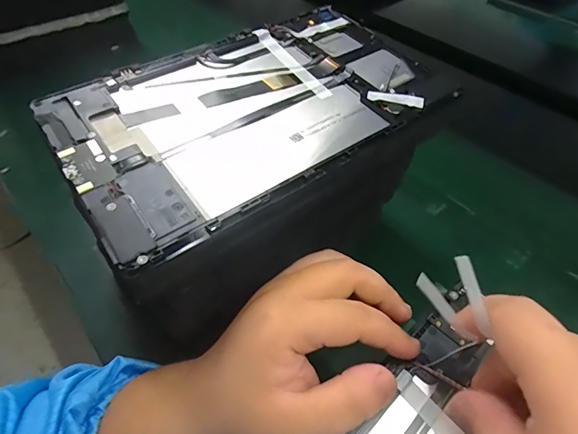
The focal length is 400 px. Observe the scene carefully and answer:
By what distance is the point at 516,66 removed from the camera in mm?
1347

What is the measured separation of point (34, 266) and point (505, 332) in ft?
4.775

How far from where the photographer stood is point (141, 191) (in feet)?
0.649

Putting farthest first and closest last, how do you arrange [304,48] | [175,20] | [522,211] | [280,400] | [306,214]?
[175,20] → [522,211] → [304,48] → [306,214] → [280,400]

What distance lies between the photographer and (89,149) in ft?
0.715

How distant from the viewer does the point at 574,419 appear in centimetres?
11.2

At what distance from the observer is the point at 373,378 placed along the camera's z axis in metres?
0.174

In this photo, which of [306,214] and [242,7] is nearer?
[306,214]

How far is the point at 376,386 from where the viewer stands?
0.567 ft

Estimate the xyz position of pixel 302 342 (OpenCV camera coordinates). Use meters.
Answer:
(0.006, 0.056, 0.179)

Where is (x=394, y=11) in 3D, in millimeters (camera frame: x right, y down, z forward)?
(385, -748, 1413)

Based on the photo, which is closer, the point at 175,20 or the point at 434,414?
the point at 434,414

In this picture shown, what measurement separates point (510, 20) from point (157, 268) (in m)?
1.562

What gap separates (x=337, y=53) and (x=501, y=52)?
4.568 ft

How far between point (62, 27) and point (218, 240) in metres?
0.613

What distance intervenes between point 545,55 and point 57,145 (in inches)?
62.09

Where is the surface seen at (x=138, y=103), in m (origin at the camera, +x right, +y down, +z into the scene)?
(-0.094, -0.071, 0.250)

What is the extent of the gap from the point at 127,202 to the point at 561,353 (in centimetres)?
18.5

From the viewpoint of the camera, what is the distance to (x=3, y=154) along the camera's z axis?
0.588 m

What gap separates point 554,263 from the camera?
1.315 feet

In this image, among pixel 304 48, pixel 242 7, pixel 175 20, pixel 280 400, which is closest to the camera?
pixel 280 400

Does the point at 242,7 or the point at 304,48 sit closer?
the point at 304,48

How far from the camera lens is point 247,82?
0.867 feet
